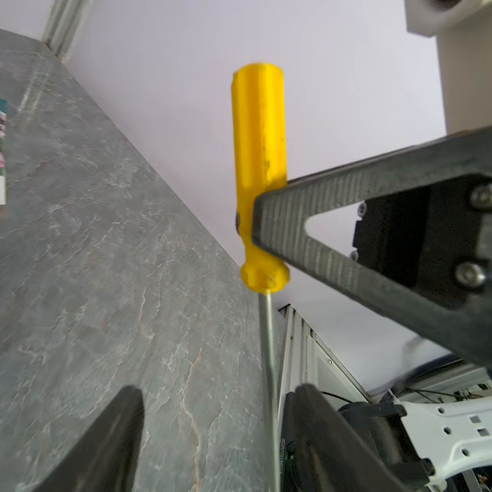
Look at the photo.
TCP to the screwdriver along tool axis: 0.031 meters
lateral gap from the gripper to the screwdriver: 0.013 meters to the right
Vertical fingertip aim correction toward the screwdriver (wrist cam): up
